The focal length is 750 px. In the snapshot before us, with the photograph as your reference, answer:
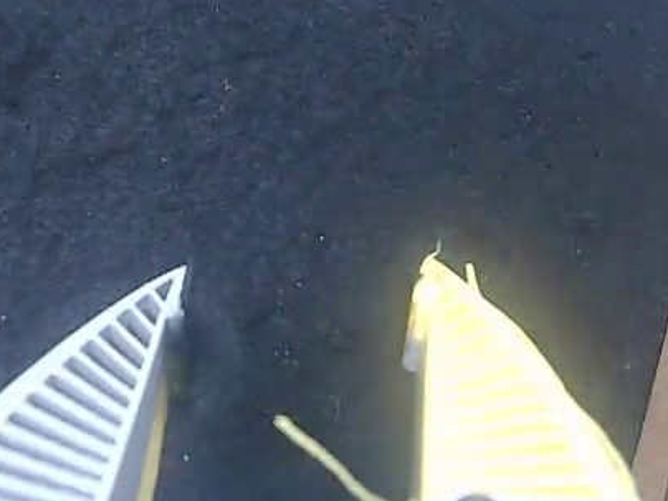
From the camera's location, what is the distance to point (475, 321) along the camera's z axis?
12.2cm

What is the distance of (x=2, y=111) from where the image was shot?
6.90 inches

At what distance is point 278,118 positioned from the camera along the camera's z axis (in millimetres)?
197

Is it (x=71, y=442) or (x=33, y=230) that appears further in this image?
(x=33, y=230)

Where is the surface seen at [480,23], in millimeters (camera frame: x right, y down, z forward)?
(45, -69, 229)

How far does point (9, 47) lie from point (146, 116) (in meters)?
0.04

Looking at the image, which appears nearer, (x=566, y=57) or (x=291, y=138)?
(x=291, y=138)

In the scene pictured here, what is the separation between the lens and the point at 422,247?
196mm

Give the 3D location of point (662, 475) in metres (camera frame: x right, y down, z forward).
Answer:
(0.073, 0.050, 0.181)

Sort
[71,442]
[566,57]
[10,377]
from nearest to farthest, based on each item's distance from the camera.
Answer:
[71,442] < [10,377] < [566,57]

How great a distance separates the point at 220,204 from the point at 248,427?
0.175 ft

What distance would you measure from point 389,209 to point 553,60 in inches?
3.11

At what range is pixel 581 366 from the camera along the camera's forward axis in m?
0.20

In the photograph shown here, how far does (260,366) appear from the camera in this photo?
0.17m

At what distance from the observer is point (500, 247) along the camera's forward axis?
0.666ft

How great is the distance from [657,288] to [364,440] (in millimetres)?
95

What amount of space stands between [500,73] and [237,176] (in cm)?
8.9

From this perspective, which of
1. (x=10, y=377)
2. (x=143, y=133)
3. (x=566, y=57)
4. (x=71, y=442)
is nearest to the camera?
(x=71, y=442)

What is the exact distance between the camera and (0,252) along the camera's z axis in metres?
0.16

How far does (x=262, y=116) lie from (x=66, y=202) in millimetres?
55

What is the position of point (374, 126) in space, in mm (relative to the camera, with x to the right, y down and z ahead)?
(11, -34, 205)

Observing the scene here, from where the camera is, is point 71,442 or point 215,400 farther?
point 215,400

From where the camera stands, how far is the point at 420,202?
7.91 inches
